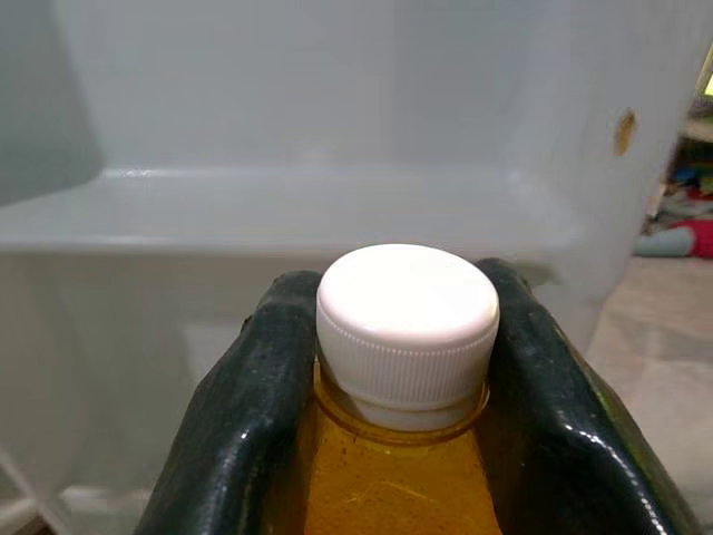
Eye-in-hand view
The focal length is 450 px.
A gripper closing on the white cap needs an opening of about 1 in.
